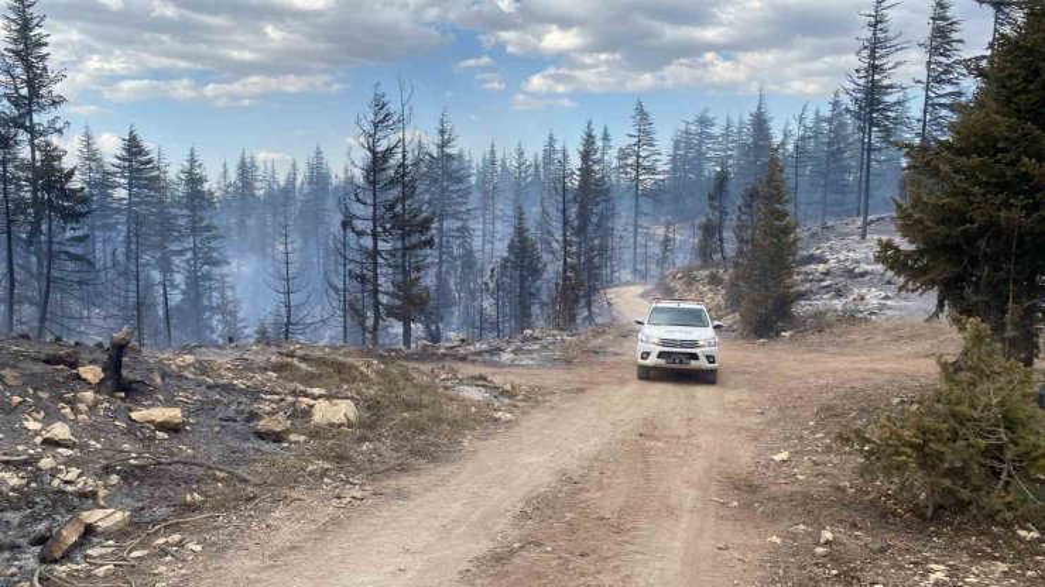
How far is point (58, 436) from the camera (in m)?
7.10
